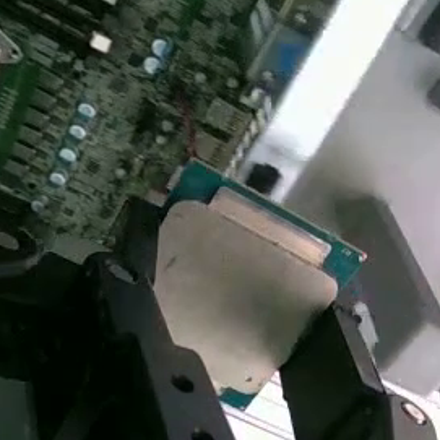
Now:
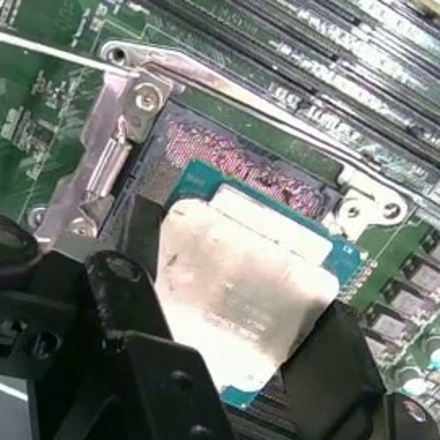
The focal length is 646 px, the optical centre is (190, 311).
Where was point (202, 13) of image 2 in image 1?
out of view
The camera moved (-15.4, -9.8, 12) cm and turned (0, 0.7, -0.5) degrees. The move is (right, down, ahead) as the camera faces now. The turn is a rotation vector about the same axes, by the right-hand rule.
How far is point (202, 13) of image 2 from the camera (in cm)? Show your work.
Same point in image 1: out of view, so can't triangulate
Depth ≈ 17.0 cm
